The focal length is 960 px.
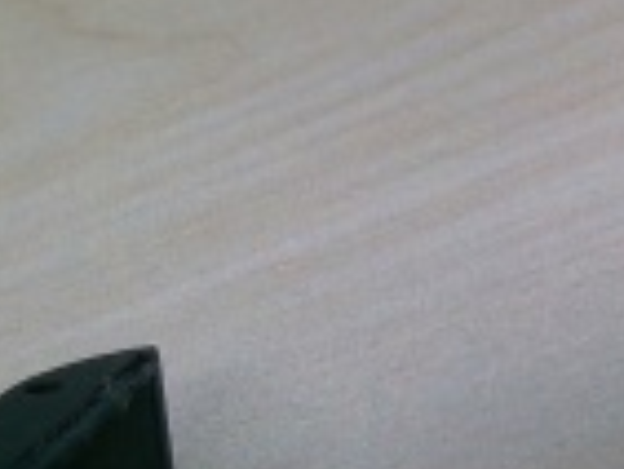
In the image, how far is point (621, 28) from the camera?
12.9 cm

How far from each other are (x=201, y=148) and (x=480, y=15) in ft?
0.14

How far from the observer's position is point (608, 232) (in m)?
0.11

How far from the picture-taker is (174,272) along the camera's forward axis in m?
0.12

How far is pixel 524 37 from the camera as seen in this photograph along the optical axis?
13.2 centimetres

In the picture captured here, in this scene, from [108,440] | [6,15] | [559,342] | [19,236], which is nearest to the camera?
[108,440]

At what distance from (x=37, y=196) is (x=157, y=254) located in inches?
0.74

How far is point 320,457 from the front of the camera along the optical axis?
0.352ft

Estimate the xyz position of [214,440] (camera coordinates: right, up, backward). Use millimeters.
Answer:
(-11, -23, -111)

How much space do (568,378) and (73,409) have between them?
0.05m

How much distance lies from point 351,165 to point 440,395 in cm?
3.4

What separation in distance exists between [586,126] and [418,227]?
0.03m

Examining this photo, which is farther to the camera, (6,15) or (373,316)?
(6,15)

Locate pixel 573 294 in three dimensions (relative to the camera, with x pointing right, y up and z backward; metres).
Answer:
(0.030, -0.007, -0.110)

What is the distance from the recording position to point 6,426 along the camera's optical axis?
3.09 inches

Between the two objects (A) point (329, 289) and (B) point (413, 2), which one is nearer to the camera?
(A) point (329, 289)

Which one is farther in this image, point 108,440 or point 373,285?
point 373,285

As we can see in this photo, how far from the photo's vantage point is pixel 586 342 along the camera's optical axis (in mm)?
107

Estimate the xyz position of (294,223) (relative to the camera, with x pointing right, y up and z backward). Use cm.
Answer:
(-0.2, 0.1, -12.4)

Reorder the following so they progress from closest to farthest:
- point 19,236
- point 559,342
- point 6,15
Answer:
1. point 559,342
2. point 19,236
3. point 6,15

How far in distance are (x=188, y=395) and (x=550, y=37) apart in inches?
2.63

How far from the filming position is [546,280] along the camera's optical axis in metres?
0.11

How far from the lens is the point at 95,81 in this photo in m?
0.14
